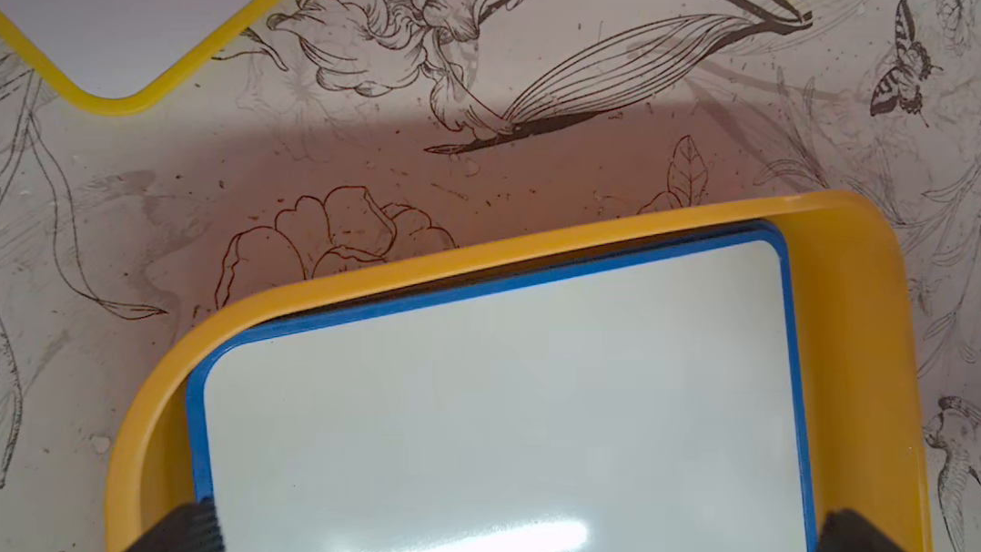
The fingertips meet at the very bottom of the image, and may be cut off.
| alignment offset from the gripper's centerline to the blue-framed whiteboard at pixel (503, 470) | 0.7 centimetres left and 13.2 centimetres down. |
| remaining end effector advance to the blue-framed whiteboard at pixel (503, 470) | 12.5 centimetres. |
